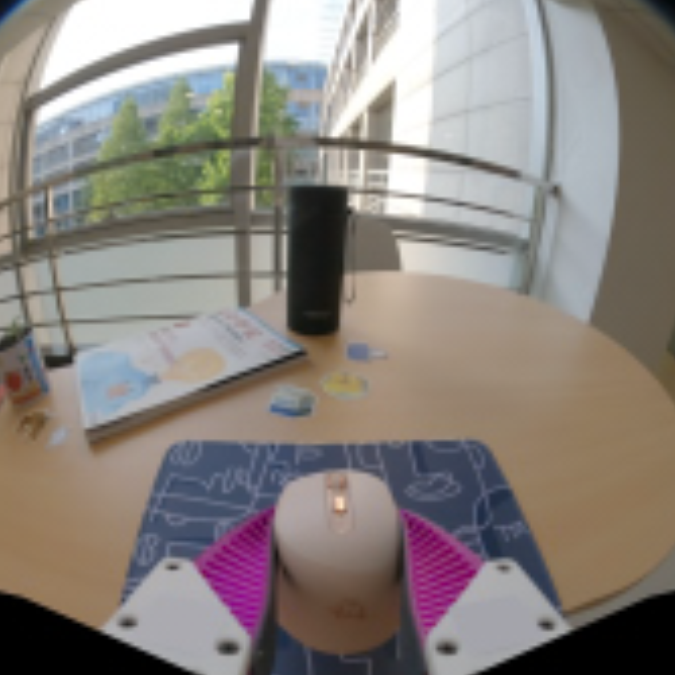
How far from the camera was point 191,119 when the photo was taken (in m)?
1.332

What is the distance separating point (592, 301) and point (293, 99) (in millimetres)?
1705

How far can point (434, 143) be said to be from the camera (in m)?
2.262

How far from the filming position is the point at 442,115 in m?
2.320

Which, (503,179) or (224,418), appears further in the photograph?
(503,179)

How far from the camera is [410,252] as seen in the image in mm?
1882

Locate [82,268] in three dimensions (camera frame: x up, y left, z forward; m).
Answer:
(0.429, 1.401, 1.555)

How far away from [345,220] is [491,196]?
163.8cm

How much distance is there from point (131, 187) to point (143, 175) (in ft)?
0.294

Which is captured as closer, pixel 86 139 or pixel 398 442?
pixel 398 442

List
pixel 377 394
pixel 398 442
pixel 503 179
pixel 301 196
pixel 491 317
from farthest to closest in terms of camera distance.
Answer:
pixel 503 179, pixel 491 317, pixel 301 196, pixel 377 394, pixel 398 442

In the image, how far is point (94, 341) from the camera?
5.708 ft

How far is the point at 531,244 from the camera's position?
5.645 feet

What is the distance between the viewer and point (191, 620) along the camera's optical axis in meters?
0.060

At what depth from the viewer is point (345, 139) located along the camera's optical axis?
1413 mm

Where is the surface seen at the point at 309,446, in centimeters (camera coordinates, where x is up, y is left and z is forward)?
(-9.8, 2.6, 31.0)

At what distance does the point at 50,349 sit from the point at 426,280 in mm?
2323

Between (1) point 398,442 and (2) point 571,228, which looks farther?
(2) point 571,228

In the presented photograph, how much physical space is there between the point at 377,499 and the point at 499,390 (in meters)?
0.345

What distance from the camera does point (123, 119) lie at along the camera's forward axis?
1245 mm

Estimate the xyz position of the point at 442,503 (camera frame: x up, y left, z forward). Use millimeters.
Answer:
(-132, -86, 256)

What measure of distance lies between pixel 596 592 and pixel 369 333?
17.92 inches

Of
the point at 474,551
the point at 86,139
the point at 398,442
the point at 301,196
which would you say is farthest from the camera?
the point at 86,139
